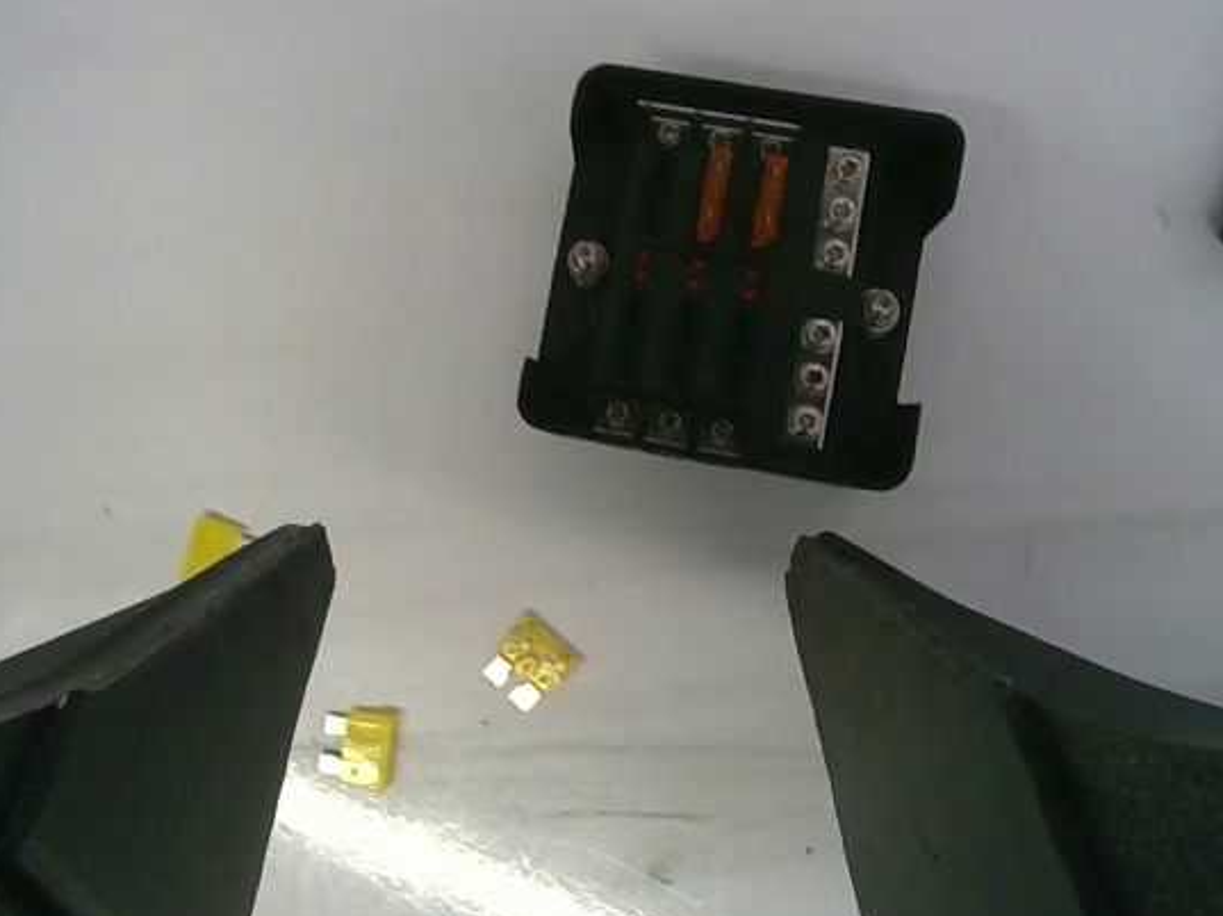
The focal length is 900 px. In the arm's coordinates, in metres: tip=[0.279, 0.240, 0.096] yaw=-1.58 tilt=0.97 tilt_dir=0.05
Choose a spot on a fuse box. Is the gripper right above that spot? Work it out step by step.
Fuse box: at (741, 279)
Where the gripper would land: (582, 538)
Gap right in the image: about 0.038 m
Gap up in the image: about 0.059 m
Image right, in the arm's axes = (cos(yaw), sin(yaw)) = (cos(-1.58), sin(-1.58)) = (-0.009, -1.000)
Image up, in the arm's axes = (-sin(yaw), cos(yaw)) = (1.000, -0.009)
Move = gap right * image right + gap up * image up = 0.038 * (-0.009, -1.000) + 0.059 * (1.000, -0.009) = (0.059, -0.039) m
Goal = tip + move = (0.279, 0.240) + (0.059, -0.039) = (0.338, 0.201) m
Distance to move = sqrt(0.059^2 + (-0.039)^2) = 0.071 m
Lined up (within 0.02 m)? 0.071 >= 0.02, so no
